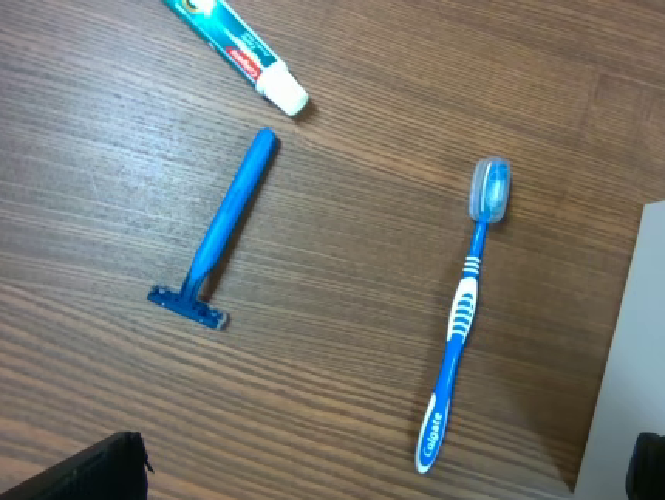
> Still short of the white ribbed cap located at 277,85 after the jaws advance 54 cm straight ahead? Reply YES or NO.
NO
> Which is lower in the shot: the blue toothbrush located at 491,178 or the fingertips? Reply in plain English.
In the shot, the fingertips appear lower than the blue toothbrush located at 491,178.
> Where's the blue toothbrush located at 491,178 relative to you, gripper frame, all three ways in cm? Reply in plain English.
5.6 cm to the right, 0.0 cm up and 20.3 cm forward in the hand's frame.
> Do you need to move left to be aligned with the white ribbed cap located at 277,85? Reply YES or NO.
YES
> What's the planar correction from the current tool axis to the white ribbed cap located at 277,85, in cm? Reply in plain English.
The alignment correction needed for the white ribbed cap located at 277,85 in the gripper frame is 6.0 cm to the left and 4.7 cm up.
